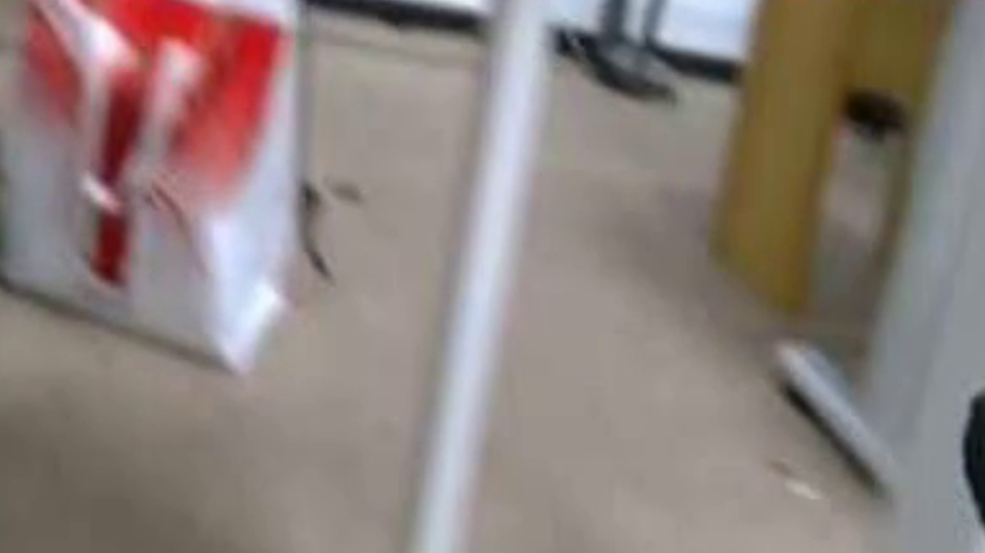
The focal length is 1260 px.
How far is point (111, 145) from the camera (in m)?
1.29
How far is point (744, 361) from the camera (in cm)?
165.7
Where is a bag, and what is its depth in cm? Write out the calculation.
Location: (153, 153)
Endpoints: (9, 111), (296, 159)
Apparent size = sqrt((296 - 9)**2 + (159 - 111)**2) = 291 px
Actual size ~ 31.0 cm
Depth = focal length * actual size / apparent size = 1260 * 31.0 / 291 = 134.2 cm
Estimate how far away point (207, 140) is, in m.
1.28
